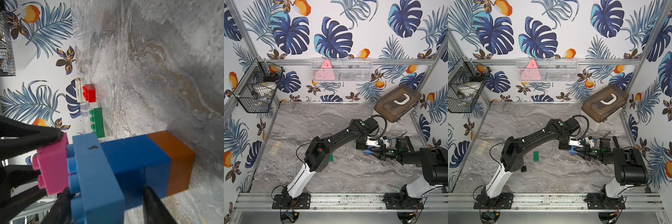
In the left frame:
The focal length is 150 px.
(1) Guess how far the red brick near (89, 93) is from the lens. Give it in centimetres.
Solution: 36.5
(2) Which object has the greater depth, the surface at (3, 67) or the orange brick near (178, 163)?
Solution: surface at (3, 67)
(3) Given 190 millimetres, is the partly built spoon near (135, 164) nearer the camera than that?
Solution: yes
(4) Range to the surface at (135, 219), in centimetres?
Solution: 21.3
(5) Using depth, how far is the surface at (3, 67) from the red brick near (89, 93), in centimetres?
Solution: 50.4
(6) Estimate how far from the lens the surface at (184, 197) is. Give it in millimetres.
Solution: 117
